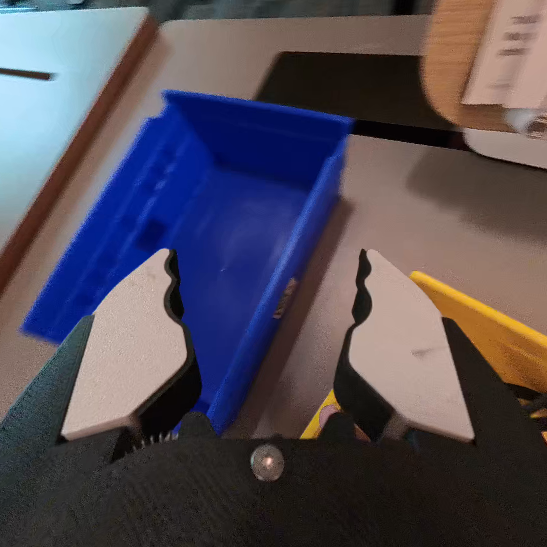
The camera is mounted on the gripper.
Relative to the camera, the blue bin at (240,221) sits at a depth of 34 cm.
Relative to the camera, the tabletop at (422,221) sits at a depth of 28 cm.
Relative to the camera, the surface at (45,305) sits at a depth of 27 cm.
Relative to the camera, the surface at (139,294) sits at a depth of 9 cm.
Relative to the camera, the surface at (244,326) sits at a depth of 31 cm.
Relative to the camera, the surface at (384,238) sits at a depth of 29 cm.
